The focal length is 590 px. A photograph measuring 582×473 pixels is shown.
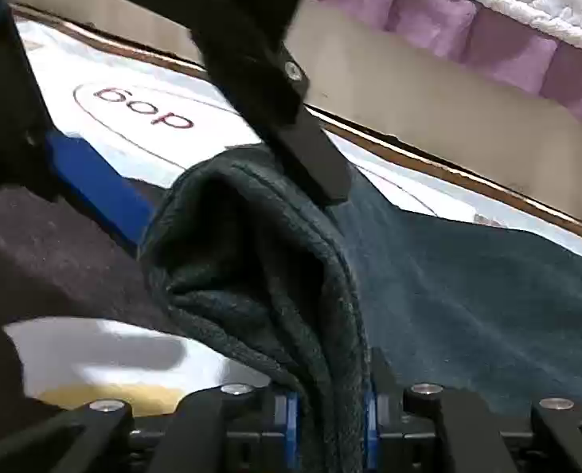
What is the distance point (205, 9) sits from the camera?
0.115 metres

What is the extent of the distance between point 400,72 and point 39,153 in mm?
306

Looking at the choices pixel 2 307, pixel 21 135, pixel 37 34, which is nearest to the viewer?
pixel 21 135

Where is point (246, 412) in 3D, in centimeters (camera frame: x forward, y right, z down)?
(10.0, -0.8, 3.1)

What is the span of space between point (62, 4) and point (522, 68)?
1.380 feet

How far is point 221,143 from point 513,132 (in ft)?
0.674

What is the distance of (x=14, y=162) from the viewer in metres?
0.167

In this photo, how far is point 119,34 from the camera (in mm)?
501

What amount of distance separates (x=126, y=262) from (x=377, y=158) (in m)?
0.205

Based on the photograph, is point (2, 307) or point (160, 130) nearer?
point (2, 307)

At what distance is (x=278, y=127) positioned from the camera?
13.1 centimetres

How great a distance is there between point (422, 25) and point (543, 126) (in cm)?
11.2

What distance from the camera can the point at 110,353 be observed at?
0.212 m

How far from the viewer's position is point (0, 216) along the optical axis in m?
0.258

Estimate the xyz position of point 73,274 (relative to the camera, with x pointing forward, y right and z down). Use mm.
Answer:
(242, -93, 16)

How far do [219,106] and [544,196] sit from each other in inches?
9.77

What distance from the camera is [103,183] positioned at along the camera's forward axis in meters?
0.177

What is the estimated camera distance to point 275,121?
0.131 meters

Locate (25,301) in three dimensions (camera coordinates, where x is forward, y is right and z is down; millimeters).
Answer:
(221, -108, 26)

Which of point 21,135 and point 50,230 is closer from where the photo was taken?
point 21,135

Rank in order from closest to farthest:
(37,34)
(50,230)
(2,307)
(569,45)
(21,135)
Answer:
(21,135) < (2,307) < (50,230) < (569,45) < (37,34)

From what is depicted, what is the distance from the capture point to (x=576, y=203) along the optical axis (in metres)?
0.400

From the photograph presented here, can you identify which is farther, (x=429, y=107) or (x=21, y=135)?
(x=429, y=107)
